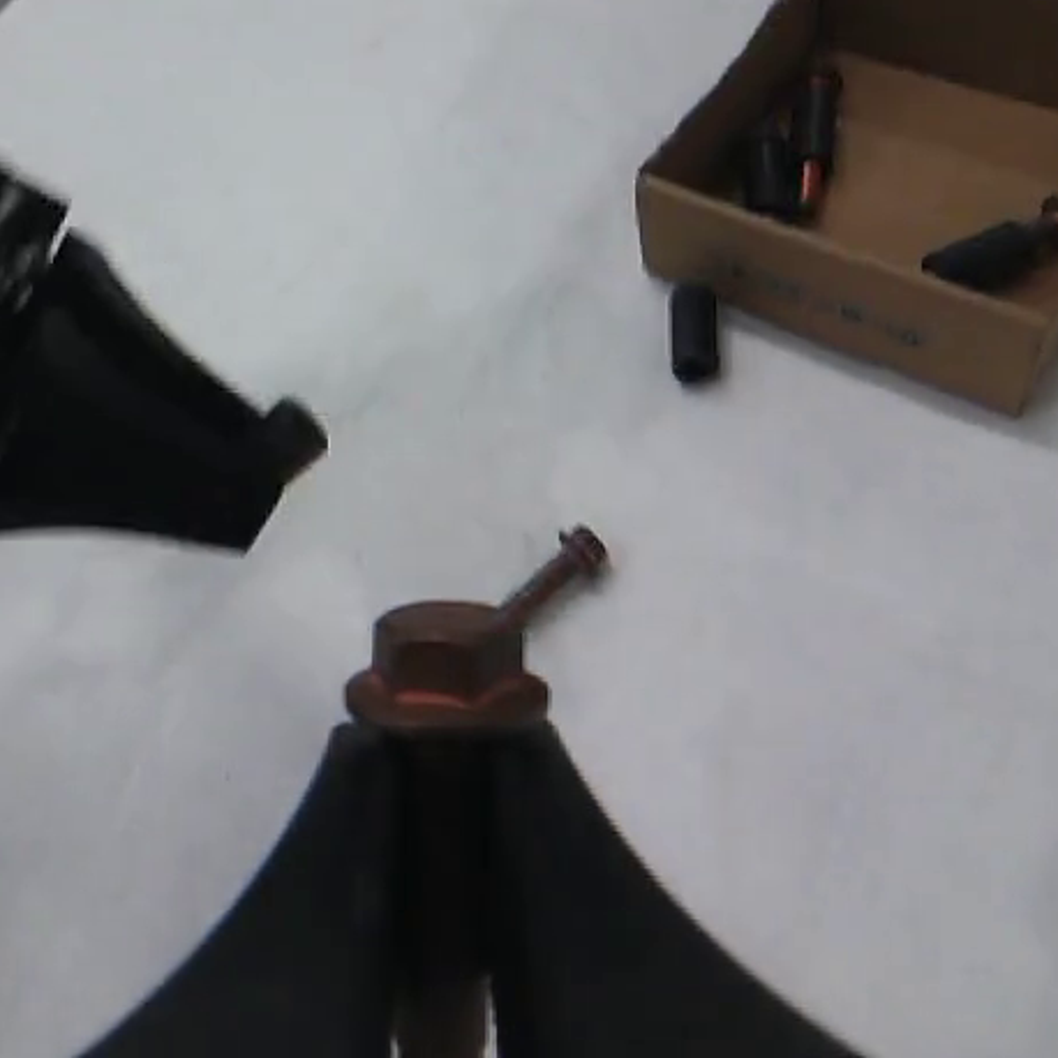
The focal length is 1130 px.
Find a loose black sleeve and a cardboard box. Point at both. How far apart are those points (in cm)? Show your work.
Loose black sleeve: pixel (691, 329), depth ≈ 42.2 cm
Cardboard box: pixel (839, 319), depth ≈ 40.8 cm
Offset in the image plane ≈ 5.0 cm
Depth offset = 42.2 - 40.8 = 1.4 cm
Distance = sqrt(offset in the image plane^2 + depth offset^2) = sqrt(5.0^2 + 1.4^2) = 5.2 cm
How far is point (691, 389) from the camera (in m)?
0.43
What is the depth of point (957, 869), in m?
0.33
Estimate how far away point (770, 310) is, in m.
0.43
